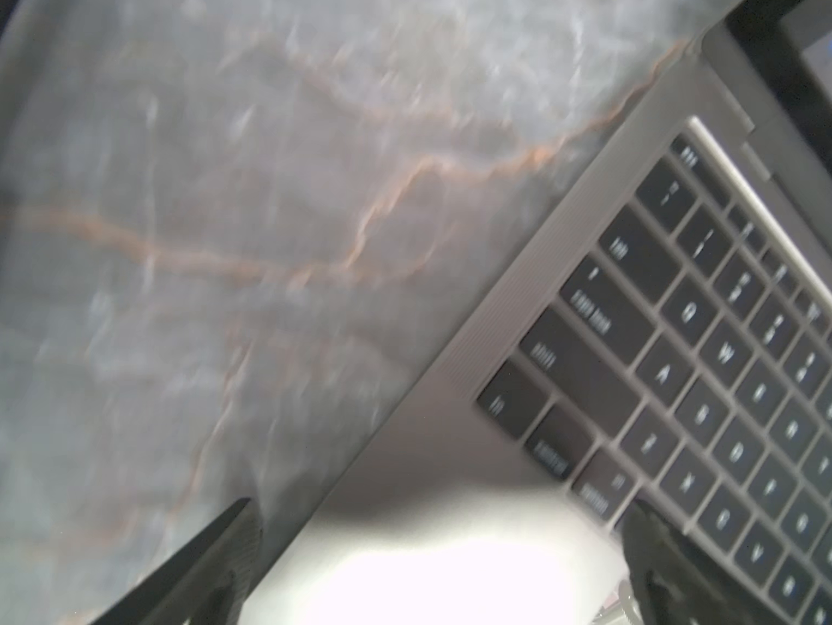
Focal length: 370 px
fingertip plane to the laptop (cm):
3.7
hand lateral shift for the laptop (cm; positive means right):
8.6
